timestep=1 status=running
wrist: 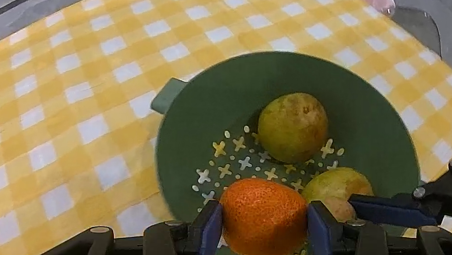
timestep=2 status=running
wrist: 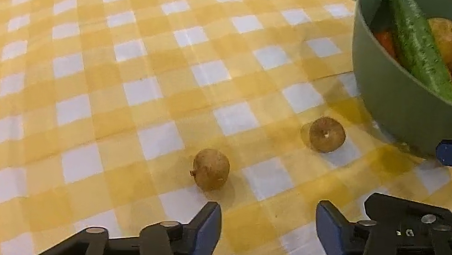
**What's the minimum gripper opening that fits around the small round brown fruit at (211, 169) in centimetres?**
That'd be about 2.5 centimetres.

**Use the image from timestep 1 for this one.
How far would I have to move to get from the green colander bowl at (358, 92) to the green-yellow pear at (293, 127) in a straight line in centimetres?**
About 6.9 centimetres.

